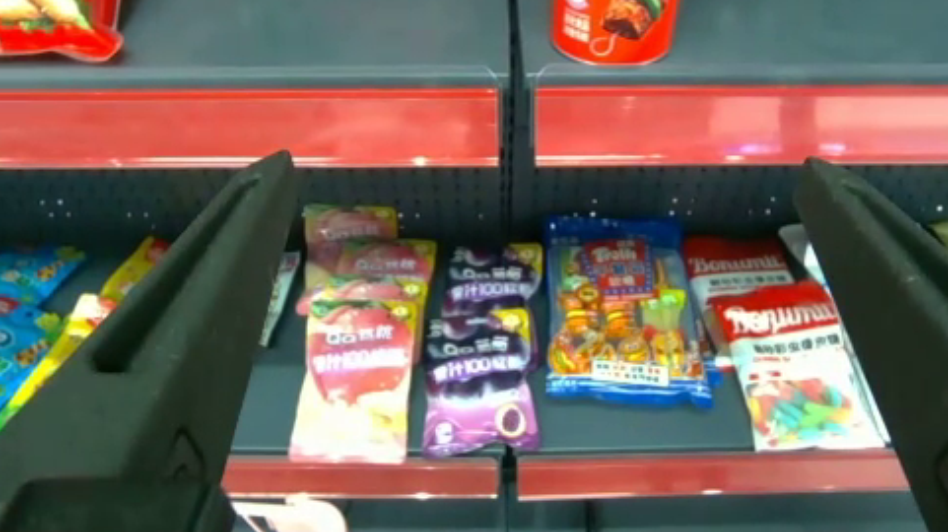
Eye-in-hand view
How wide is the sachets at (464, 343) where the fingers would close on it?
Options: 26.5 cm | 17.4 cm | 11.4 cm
11.4 cm
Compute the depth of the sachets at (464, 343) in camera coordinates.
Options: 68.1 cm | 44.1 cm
68.1 cm
